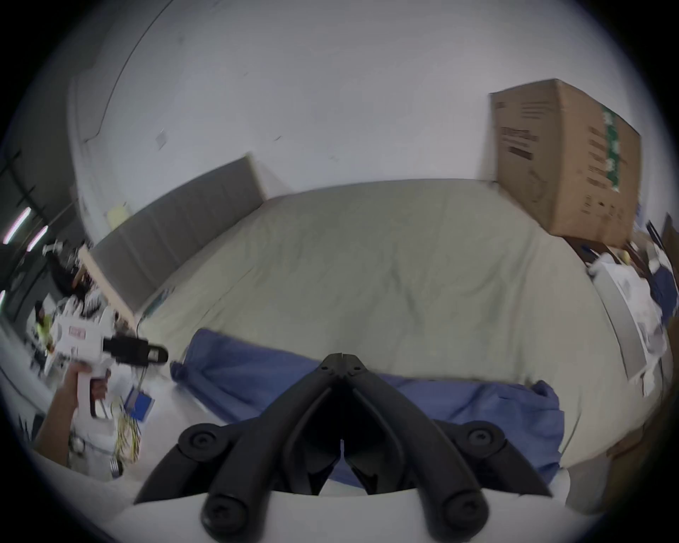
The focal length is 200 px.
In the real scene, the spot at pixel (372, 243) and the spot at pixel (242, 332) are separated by 15 inches, point to point.
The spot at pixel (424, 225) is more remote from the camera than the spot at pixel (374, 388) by 19 inches.
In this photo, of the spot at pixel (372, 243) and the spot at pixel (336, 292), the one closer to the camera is the spot at pixel (336, 292).
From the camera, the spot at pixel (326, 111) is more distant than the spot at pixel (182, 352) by 21 inches.
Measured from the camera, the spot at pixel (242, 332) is 15 inches away.
